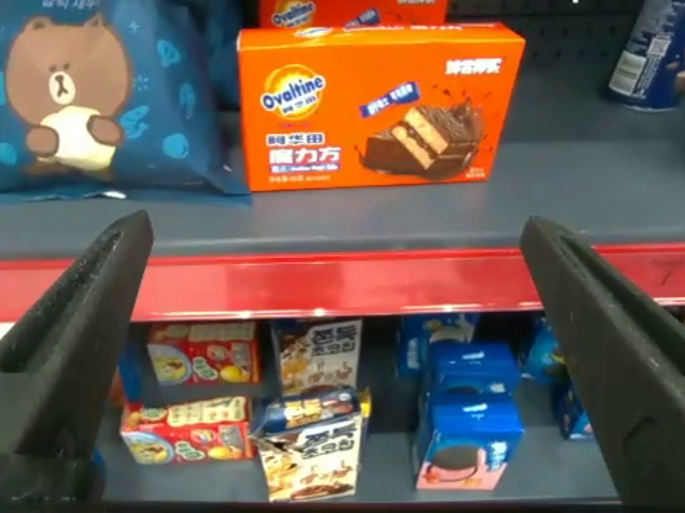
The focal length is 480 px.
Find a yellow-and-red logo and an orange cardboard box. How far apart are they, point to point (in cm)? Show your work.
Yellow-and-red logo: pixel (290, 98), depth ≈ 29.7 cm
Orange cardboard box: pixel (375, 107), depth ≈ 30.7 cm
Offset in the image plane ≈ 5.4 cm
Depth offset = 30.7 - 29.7 = 1.0 cm
Straight-line distance = sqrt(offset in the image plane^2 + depth offset^2) = sqrt(5.4^2 + 1.0^2) = 5.5 cm
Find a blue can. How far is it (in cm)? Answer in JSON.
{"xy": [682, 16], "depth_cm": 38.8}
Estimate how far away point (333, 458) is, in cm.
52.1
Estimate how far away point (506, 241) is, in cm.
30.5
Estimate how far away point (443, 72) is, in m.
0.296
